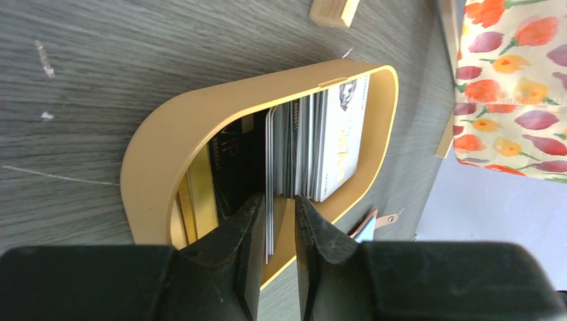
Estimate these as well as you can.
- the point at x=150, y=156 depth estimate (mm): 101
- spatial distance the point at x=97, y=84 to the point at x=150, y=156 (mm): 32
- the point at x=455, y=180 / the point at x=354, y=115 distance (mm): 726
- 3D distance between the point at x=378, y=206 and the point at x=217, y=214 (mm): 334
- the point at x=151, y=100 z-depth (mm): 118
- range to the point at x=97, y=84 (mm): 102
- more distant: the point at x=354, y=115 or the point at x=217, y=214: point at x=354, y=115
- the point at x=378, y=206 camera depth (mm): 437
